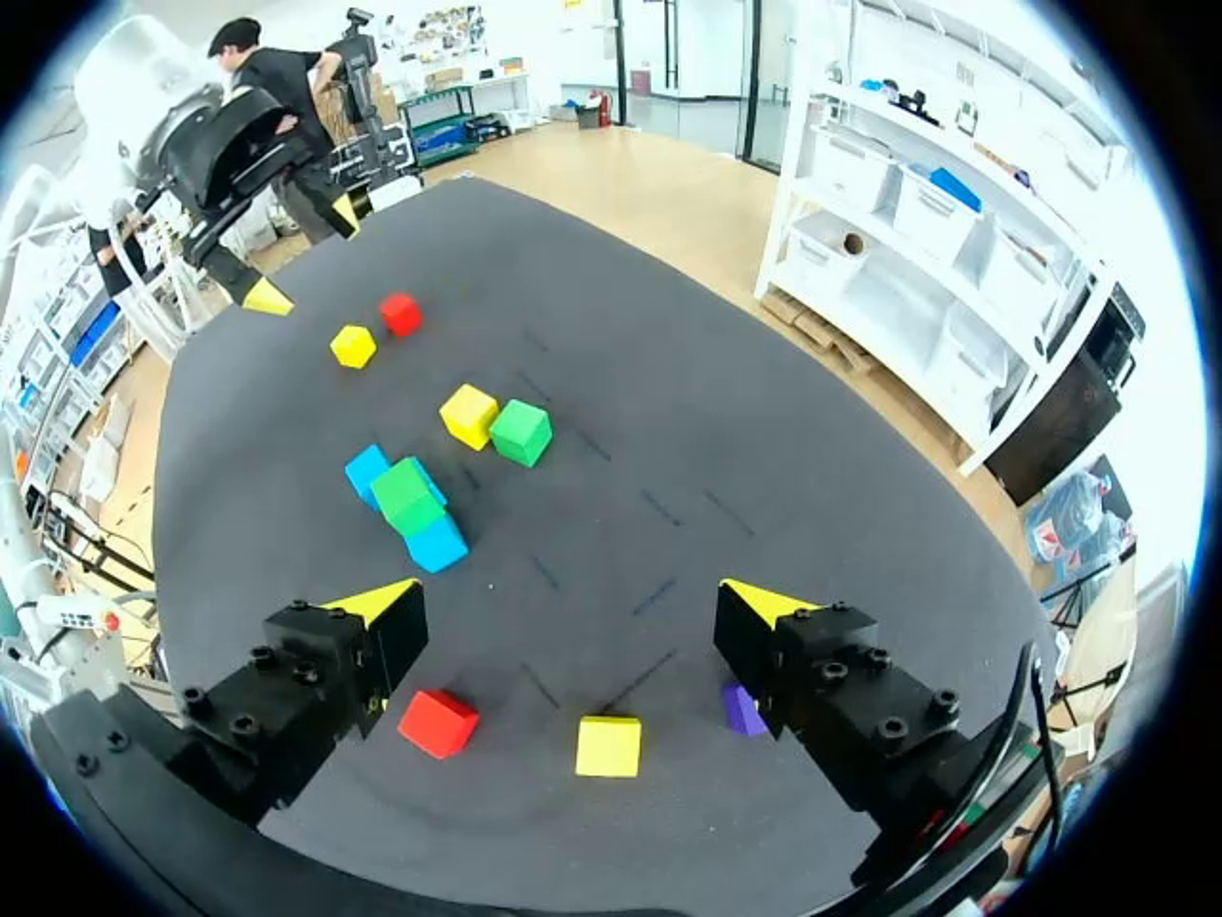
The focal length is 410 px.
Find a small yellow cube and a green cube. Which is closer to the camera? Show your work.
Small yellow cube: pixel (354, 348), depth ≈ 33.8 cm
Green cube: pixel (520, 430), depth ≈ 26.3 cm
Compare the depths: 26.3 < 33.8
Closer: green cube
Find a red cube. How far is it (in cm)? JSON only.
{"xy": [440, 725], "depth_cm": 16.3}
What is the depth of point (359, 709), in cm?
5.7
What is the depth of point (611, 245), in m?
0.440
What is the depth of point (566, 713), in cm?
19.2
